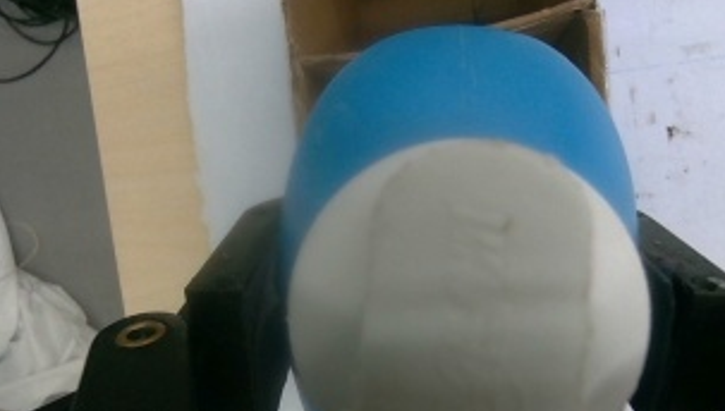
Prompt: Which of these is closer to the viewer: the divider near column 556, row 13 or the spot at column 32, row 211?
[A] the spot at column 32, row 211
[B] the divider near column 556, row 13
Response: [B]

